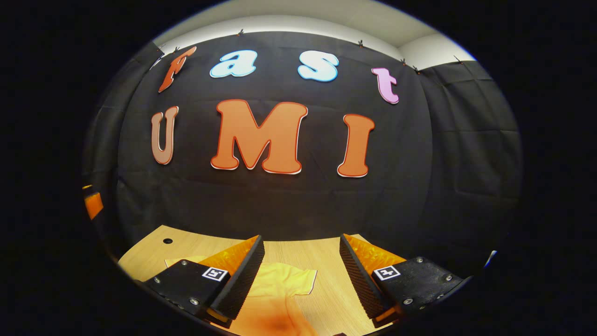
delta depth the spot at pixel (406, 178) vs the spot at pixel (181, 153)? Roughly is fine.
0.20 meters
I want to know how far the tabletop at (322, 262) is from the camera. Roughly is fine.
0.46 meters
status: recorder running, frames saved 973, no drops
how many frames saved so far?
973 frames
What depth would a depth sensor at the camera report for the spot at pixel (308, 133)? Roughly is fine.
0.53 meters
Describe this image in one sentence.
A fisheye view past two gripper fingers shows a yellow cloth on a light wooden table, with big letters reading "Fast UMI" on a black curtain behind it.
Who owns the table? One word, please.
Unknown
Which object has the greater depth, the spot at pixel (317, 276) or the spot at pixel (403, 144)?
the spot at pixel (403, 144)
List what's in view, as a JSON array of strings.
["gripper fingers", "square black-and-white markers", "yellow cloth", "wooden table", "black curtain", "large colored letters"]
